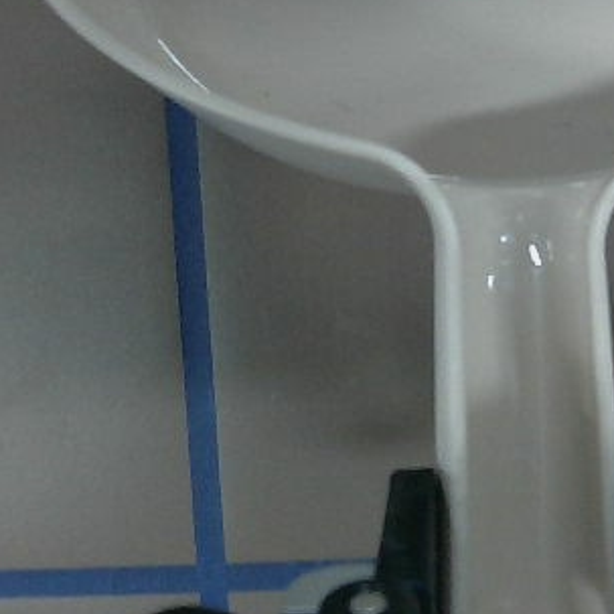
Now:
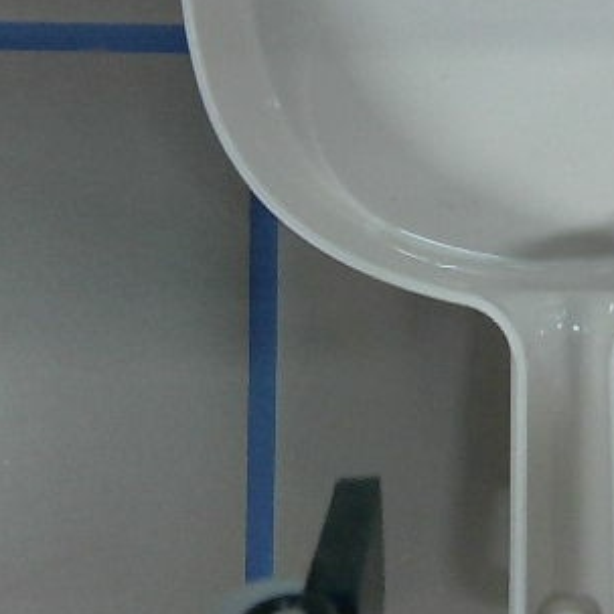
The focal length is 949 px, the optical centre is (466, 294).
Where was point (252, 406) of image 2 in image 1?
[179, 239]
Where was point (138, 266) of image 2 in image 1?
[47, 101]
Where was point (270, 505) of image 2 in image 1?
[208, 341]
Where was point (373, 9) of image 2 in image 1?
out of view
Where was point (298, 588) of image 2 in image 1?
on the gripper
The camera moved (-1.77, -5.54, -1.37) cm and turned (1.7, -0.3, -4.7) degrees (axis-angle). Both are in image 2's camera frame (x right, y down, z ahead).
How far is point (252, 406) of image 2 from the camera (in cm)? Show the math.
In image 1: (179, 239)
Lens distortion: small
Without the rotation = (179, 239) rotated by (-1.7, 0.3, 4.7) degrees = (189, 244)
Disparity in y = 244 − 406 = -162 px
Pixels from centre = 244 − 294 = -50 px
Depth = (focal length × move down − pixels from centre × move ahead) / disparity = (949 × (-5.54) − (-50) × (-1.37)) / (-162) = (-5257.46 − 68.5) / (-162) = -5325.96 / (-162) = 32.9 cm
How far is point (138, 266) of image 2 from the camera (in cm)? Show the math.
In image 1: (47, 101)
Lens distortion: small
Without the rotation = (47, 101) rotated by (-1.7, 0.3, 4.7) degrees = (71, 97)
Disparity in y = 97 − 266 = -169 px
Pixels from centre = 97 − 294 = -197 px
Depth = (focal length × move down − pixels from centre × move ahead) / disparity = (949 × (-5.54) − (-197) × (-1.37)) / (-169) = (-5257.46 − 269.89) / (-169) = -5527.35 / (-169) = 32.7 cm
